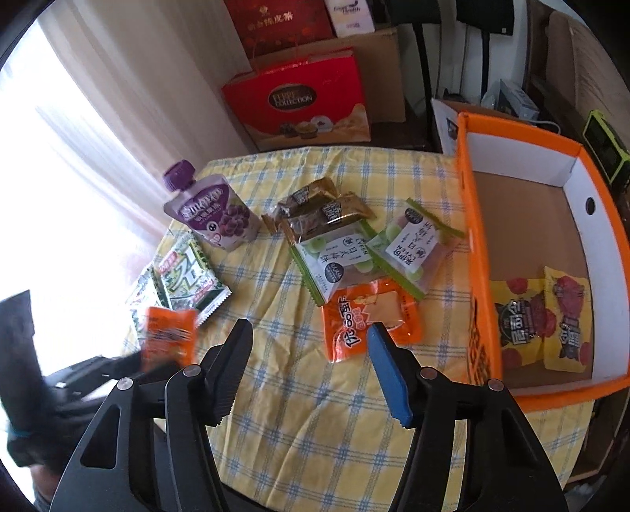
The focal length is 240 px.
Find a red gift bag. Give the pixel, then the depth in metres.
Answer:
[295,99], 0.467 metres

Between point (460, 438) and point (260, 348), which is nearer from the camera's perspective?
point (460, 438)

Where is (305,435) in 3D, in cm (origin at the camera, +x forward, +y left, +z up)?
(15.9, 0.3, -14.0)

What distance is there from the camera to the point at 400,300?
182 millimetres

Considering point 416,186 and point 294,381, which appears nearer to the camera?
point 294,381

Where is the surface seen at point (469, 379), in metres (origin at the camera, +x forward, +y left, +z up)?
(0.133, -0.117, -0.086)

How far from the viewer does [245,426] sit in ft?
0.56

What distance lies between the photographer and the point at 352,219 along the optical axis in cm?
22.7

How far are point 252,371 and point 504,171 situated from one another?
1.132ft

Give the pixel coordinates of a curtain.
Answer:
(99, 99)

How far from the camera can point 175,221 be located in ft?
1.14

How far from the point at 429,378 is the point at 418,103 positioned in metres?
0.96

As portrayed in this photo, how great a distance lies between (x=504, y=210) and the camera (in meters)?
0.19

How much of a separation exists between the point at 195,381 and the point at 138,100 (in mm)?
448

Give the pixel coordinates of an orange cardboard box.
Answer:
(473, 256)

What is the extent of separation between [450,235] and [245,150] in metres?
0.49

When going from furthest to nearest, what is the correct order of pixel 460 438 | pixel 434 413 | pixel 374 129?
1. pixel 374 129
2. pixel 460 438
3. pixel 434 413

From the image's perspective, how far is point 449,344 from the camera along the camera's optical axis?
0.529 ft

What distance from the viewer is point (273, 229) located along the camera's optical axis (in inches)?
10.15

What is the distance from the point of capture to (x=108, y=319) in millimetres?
424
